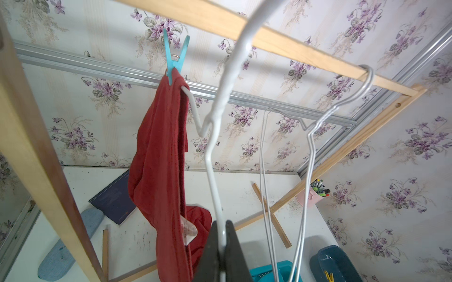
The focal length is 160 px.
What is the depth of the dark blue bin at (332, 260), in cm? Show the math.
Real span ≈ 17.1 cm
Edges: (309, 263), (351, 263)
Apparent span = 351 − 309 = 42 px
Distance = focal length × real span / apparent span = 160 × 17.1 / 42 = 65.1 cm
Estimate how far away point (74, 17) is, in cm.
33.2
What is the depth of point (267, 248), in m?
0.605
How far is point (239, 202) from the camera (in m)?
0.697
